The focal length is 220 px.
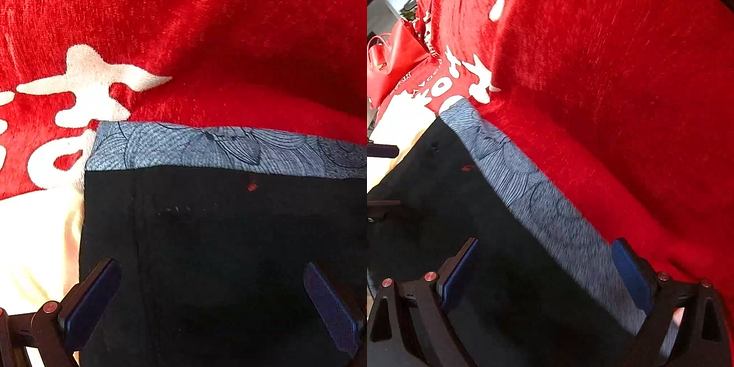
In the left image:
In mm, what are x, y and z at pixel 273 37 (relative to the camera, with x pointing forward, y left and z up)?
(151, -72, 128)

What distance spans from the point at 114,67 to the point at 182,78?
0.066 meters

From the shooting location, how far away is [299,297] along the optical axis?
0.140 meters

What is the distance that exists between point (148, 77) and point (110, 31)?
59mm

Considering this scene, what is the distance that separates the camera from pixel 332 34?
0.435 ft

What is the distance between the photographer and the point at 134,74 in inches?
7.40

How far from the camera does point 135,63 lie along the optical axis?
182 mm

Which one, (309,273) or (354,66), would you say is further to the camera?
(354,66)

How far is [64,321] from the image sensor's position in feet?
0.206

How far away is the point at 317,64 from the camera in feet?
0.545

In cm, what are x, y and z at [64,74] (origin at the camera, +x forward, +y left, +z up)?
(18.3, 12.4, 11.1)

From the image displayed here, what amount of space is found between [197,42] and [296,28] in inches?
3.43

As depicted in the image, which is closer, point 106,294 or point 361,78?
point 106,294

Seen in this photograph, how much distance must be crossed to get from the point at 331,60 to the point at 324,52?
1.4 cm

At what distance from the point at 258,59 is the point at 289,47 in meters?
0.032

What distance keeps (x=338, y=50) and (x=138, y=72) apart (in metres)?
0.193

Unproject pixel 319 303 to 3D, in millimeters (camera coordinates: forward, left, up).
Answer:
(77, -61, -55)

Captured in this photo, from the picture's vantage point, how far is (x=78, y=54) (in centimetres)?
16.9

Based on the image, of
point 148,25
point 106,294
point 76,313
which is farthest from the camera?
point 148,25

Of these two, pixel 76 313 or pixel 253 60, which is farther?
pixel 253 60

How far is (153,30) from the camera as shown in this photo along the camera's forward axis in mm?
157

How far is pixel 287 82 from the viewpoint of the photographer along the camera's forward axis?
0.188 metres

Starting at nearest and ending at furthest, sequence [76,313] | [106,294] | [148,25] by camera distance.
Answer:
[76,313] → [106,294] → [148,25]
